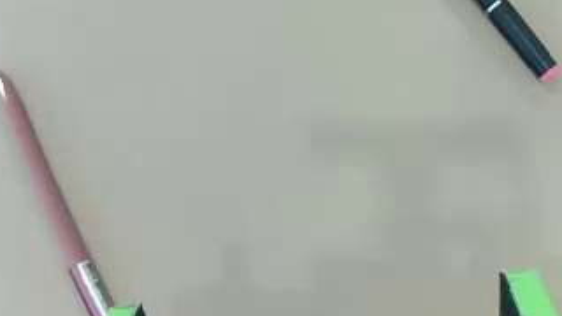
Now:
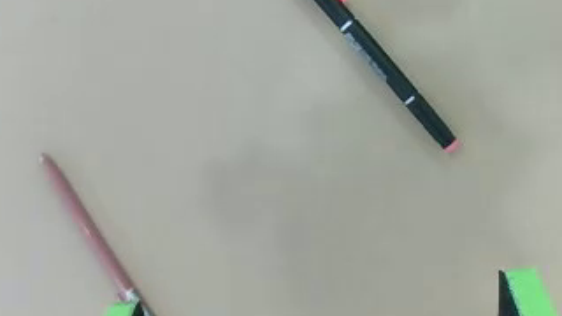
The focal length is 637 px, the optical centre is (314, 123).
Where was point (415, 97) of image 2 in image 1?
[500, 3]
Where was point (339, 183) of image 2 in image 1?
[391, 118]
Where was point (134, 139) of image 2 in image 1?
[119, 51]
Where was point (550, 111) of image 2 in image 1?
out of view
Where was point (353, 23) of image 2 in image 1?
out of view
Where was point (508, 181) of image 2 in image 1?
out of view
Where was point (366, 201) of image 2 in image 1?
[427, 145]
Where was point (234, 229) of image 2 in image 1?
[237, 178]
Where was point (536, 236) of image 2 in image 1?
out of view
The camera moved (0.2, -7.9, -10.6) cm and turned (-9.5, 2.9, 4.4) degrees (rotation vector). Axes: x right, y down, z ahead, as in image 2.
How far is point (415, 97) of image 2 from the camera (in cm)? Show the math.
Match in image 1: (500, 3)
Lens distortion: too large to triangulate
Estimated depth ≈ 33.7 cm
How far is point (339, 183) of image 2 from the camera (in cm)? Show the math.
Match in image 1: (391, 118)
Lens distortion: small
Corrected for the turn = (391, 118) rotated by (9.5, -2.9, -4.4) degrees = (355, 7)
Parallax in y = 7 − 183 = -176 px
Pixels from centre = 7 − 123 = -116 px
Depth = (focal length × move down − pixels from centre × move ahead) ÷ parallax = (637 × (-7.9) − (-116) × (-10.6)) ÷ (-176) = (-5032.3 − 1229.6) ÷ (-176) = -6261.9 ÷ (-176) = 35.6 cm
